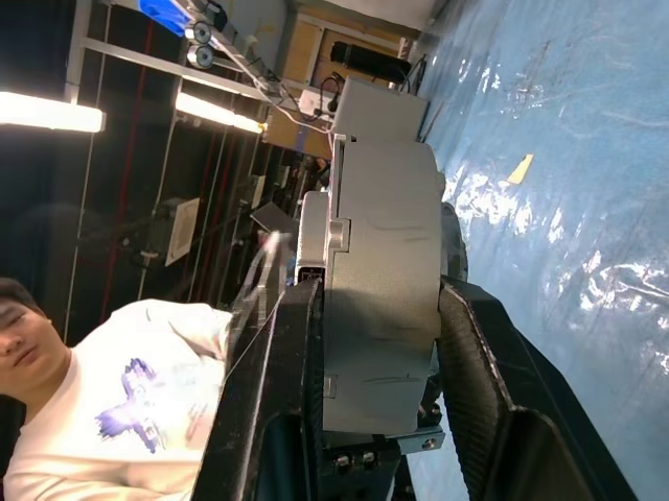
[INFO] range to the white shirt seen at (94, 416) (centimetres): 77.5
[INFO] range to the motor housing seen at (382, 292) (centimetres): 9.0
[INFO] range to point (108, 355) (centimetres): 83.6
[INFO] range to point (652, 103) (centimetres): 20.3
[INFO] range to point (53, 340) (centimetres): 79.6
[INFO] range to point (105, 341) (centimetres): 85.9
[INFO] spatial distance point (372, 176) to point (108, 355) (centimetres): 90.3
